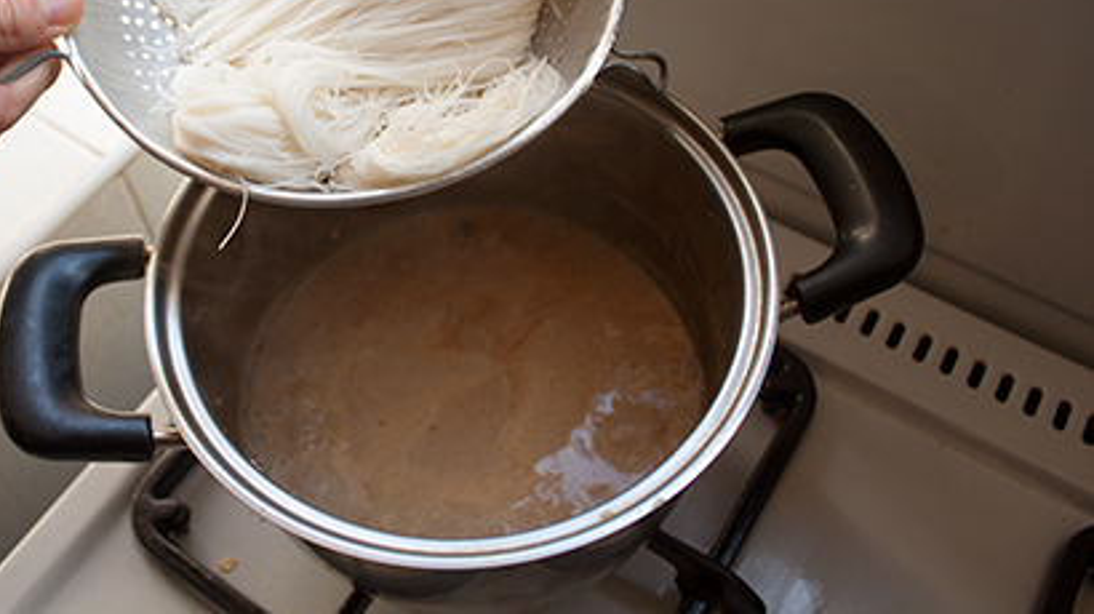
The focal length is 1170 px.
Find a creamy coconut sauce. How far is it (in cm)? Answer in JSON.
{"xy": [473, 375], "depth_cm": 51.4}
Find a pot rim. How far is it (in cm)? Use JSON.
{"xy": [486, 545], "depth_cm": 37.1}
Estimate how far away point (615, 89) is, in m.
0.486
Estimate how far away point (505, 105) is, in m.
0.437
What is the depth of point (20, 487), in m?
0.638
